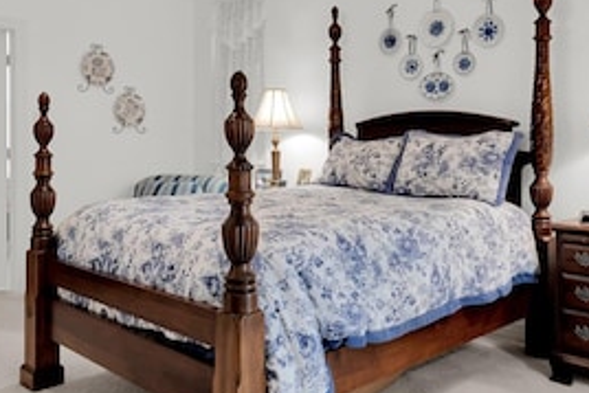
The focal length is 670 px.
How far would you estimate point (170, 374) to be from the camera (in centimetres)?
259

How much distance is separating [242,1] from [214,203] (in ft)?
9.58

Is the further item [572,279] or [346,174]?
[346,174]

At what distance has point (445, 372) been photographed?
11.6 feet

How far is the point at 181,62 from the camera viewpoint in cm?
611

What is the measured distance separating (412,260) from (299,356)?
30.0 inches

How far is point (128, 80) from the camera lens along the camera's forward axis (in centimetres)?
575

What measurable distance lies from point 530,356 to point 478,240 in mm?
923

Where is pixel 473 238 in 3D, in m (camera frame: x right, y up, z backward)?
(0.85, -0.19, -3.23)

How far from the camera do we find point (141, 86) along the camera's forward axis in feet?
19.2

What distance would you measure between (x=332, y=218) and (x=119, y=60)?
11.4ft

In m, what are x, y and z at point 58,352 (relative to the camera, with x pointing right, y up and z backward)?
(-1.16, -0.75, -3.37)

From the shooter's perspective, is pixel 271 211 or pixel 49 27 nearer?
pixel 271 211

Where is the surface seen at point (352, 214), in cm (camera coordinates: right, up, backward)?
(26, -7, -307)

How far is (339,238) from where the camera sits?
2.65 m

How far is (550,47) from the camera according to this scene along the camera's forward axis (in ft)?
12.5

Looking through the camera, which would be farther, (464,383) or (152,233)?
(464,383)

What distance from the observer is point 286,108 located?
16.6ft

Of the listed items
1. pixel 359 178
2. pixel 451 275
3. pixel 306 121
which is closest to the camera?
pixel 451 275

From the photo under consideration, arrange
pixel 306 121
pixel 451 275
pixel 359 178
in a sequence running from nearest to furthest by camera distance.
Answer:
1. pixel 451 275
2. pixel 359 178
3. pixel 306 121

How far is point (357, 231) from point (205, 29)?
3.88m

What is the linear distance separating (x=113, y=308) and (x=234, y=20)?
357cm

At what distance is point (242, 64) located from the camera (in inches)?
225
